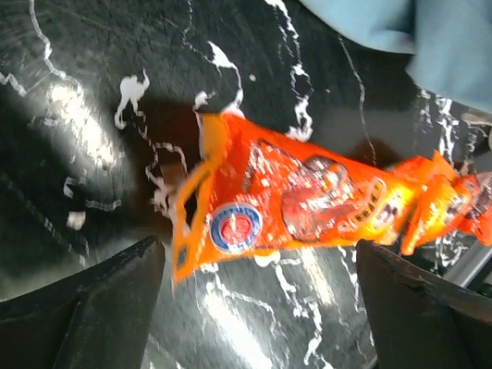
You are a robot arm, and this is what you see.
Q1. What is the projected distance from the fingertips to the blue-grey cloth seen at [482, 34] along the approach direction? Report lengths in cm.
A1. 10.4 cm.

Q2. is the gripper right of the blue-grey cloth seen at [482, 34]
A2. no

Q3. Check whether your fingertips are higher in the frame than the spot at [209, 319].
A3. Yes.

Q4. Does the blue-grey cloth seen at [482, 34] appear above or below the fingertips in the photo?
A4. Above.

